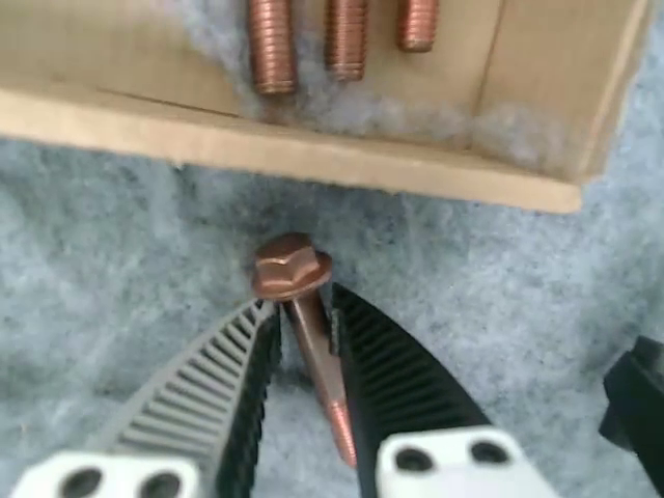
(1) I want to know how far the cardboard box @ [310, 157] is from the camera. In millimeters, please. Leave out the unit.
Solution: 76
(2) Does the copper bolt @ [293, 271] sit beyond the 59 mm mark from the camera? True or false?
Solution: True
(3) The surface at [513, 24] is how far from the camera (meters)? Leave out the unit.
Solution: 0.121
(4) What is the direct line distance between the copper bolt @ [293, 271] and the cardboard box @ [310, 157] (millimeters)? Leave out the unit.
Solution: 37
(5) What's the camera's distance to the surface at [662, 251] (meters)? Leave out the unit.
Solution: 0.151
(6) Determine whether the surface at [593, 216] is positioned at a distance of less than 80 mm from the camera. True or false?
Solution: False
